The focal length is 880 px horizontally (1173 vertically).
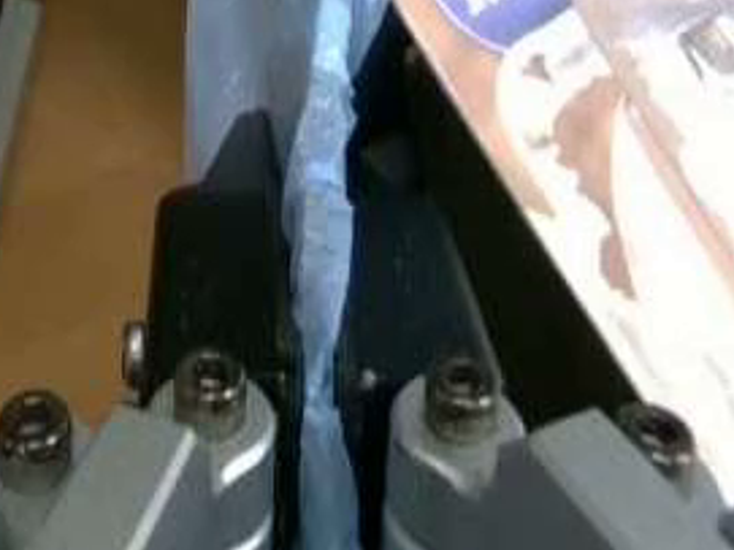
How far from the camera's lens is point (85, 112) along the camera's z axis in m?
1.013

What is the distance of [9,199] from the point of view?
0.920 metres

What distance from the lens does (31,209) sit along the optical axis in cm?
92.8

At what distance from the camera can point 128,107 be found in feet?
3.446

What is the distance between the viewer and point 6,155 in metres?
0.937
